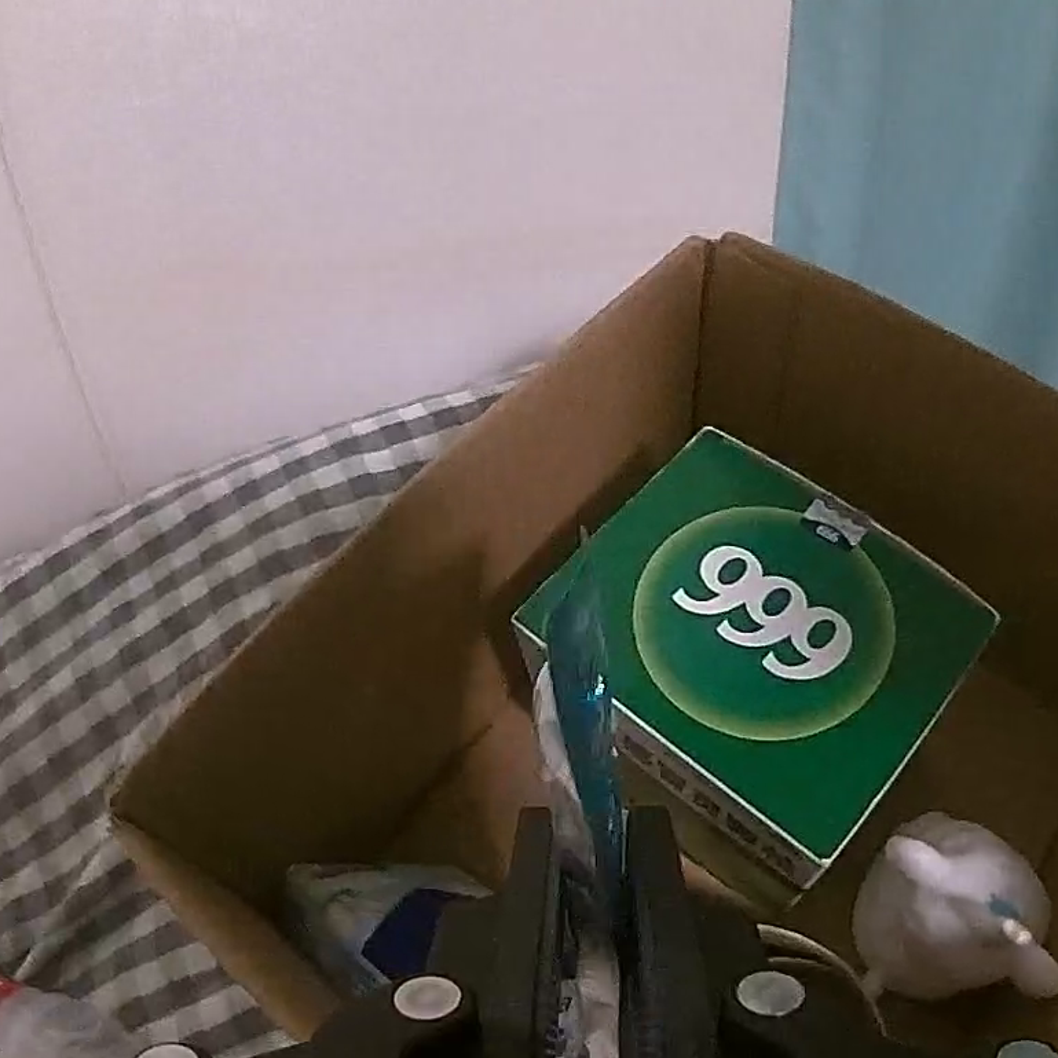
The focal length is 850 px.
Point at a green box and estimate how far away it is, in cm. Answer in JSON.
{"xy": [791, 648], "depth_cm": 17.8}
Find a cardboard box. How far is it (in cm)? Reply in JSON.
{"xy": [370, 729], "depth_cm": 19.2}
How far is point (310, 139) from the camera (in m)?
0.262
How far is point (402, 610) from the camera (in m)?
0.182
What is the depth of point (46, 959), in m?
0.218
